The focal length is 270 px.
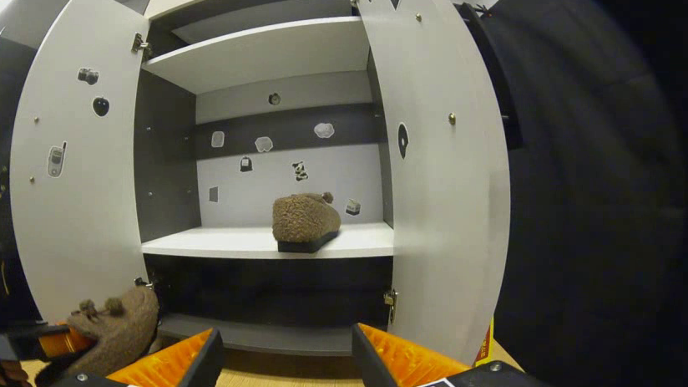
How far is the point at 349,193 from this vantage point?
0.674m

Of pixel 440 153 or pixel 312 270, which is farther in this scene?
pixel 312 270

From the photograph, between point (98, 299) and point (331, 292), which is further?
point (331, 292)

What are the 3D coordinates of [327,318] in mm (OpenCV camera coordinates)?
(-21, 290, 489)

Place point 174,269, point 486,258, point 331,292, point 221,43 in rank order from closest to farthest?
point 486,258 → point 221,43 → point 174,269 → point 331,292

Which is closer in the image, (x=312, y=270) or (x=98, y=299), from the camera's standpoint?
(x=98, y=299)

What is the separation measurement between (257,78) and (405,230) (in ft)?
1.919

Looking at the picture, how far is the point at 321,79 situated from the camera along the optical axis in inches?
25.86

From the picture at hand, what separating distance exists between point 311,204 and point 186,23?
621mm

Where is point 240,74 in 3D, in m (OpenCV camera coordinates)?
(-0.245, -0.350, 0.579)

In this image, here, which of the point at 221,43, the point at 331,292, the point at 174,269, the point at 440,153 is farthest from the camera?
the point at 331,292

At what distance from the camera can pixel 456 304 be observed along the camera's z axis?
0.160 metres

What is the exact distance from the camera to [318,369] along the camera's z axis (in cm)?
45.8

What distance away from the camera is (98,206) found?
300 millimetres

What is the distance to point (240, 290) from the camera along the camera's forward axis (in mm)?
622

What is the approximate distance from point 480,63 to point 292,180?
1.964 ft

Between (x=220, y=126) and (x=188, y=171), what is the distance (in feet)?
0.562

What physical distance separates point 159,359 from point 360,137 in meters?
0.652

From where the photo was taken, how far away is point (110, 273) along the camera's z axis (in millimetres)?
311

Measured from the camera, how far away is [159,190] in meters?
0.489

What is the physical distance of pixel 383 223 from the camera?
605 millimetres

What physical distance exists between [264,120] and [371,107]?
286mm

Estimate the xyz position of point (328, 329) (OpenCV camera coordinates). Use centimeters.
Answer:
(-1.6, 29.0, 44.1)
